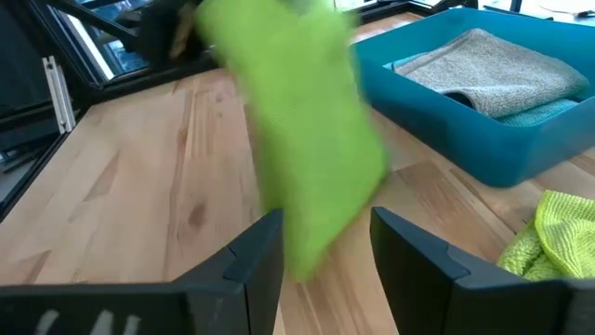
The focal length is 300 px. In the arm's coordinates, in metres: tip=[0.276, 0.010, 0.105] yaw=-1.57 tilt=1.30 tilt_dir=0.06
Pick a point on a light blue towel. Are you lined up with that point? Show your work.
Light blue towel: at (539, 112)
Spot straight below the gripper: below the picture
Error right in the picture ≈ 0.197 m
Error up in the picture ≈ 0.180 m
Picture right, in the arm's axes = (cos(yaw), sin(yaw)) = (cos(-1.57), sin(-1.57)) = (0.001, -1.000)
Picture up, in the arm's axes = (-sin(yaw), cos(yaw)) = (1.000, 0.001)
Move = error right × picture right + error up × picture up = 0.197 × (0.001, -1.000) + 0.180 × (1.000, 0.001) = (0.180, -0.197) m
New position = tip + move = (0.276, 0.010) + (0.180, -0.197) = (0.456, -0.187) m
Distance to move = √(0.180² + (-0.197)²) = 0.267 m
Lined up (within 0.02 m)? 0.267 ≥ 0.02, so no
